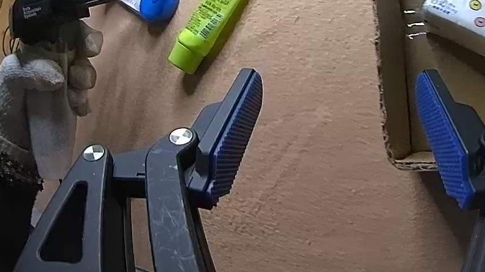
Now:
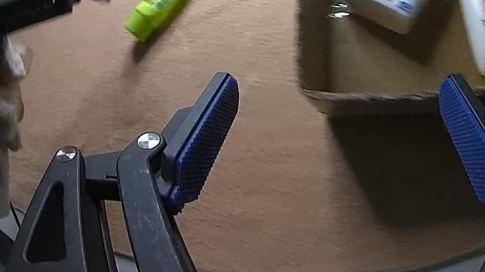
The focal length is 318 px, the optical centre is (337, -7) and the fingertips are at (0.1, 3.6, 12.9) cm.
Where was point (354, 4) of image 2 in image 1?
[435, 26]
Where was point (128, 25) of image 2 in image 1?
[172, 59]
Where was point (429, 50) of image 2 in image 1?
out of view
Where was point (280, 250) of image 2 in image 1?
out of view
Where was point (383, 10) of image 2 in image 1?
[473, 37]
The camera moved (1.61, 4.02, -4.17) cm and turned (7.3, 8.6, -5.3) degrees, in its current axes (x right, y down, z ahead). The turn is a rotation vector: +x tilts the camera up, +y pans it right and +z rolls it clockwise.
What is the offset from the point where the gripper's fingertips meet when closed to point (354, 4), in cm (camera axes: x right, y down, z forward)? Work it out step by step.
Same point in image 1: (435, 26)
Lens distortion: small
Corrected for the turn = (435, 26) rotated by (-7.3, -8.6, 5.3) degrees = (381, 73)
Shift in y = 73 - 4 = 69 px
Pixels from centre = 73 - (-7) = 80 px
Depth = (focal length * move down - pixels from centre * move ahead) / shift = (318 * 4.02 - 80 * (-4.17)) / 69 = (1278.36 - (-333.6)) / 69 = 1611.96 / 69 = 23.4 cm
Right of the camera = (x - centre x) * depth / focal length = (354 - 337) * 23.4 / 318 = 1.3 cm
Down from the camera = (y - centre y) * depth / focal length = (4 - (-7)) * 23.4 / 318 = 0.8 cm
Offset = (right, down, depth) - fingertips = (1.3, 0.8, 23.4) - (0.1, 3.6, 12.9) = (1.2, -2.8, 10.5) cm
Would closing now pinch that exact spot? no
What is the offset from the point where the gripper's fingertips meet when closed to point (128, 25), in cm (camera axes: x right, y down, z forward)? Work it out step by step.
Same point in image 1: (172, 59)
Lens distortion: significant, but it mostly cancels in the depth
Corrected for the turn = (172, 59) rotated by (-7.3, -8.6, 5.3) degrees = (90, 91)
Shift in y = 91 - 25 = 66 px
Pixels from centre = 91 - (-7) = 98 px
Depth = (focal length * move down - pixels from centre * move ahead) / shift = (318 * 4.02 - 98 * (-4.17)) / 66 = (1278.36 - (-408.66)) / 66 = 1687.02 / 66 = 25.6 cm
Right of the camera ~ -20.0 cm
Down from the camera ~ 3.1 cm
Offset = (right, down, depth) - fingertips = (-20.0, 3.1, 25.6) - (0.1, 3.6, 12.9) = (-20.1, -0.5, 12.7) cm
Would closing now pinch that exact spot? no
